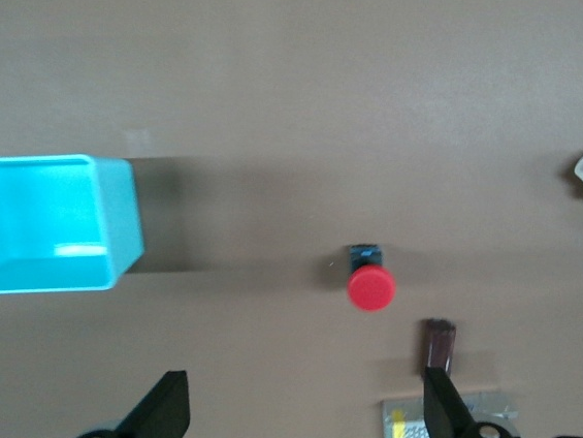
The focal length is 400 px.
Would the cyan bin at 65,223 get closer to the centre if the camera's view shifted right?
no
Suppose the cyan bin at 65,223 and a cup placed at the exact middle of the image trade positions. Which way does the cup travel, right or left?
left
